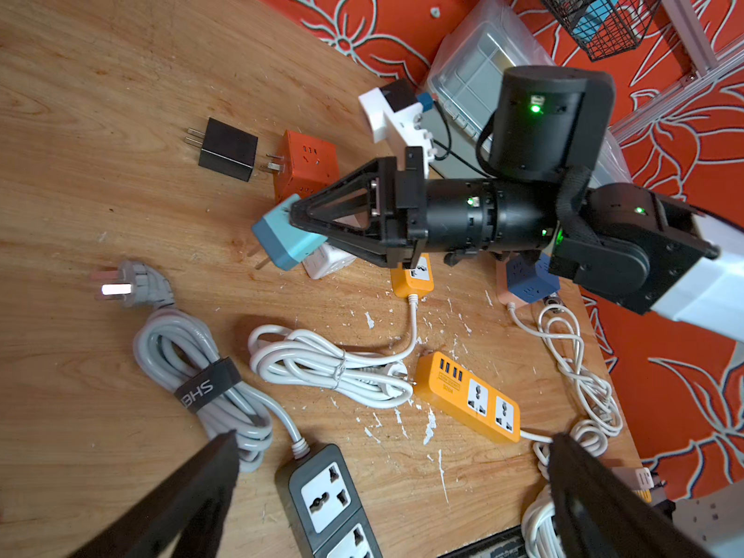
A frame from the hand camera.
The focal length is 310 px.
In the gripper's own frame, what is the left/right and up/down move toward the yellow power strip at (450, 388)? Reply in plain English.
Shift 2.9 inches right and 7.9 inches down.

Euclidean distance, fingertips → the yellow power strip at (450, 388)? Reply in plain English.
I'd put it at 11.8 inches.

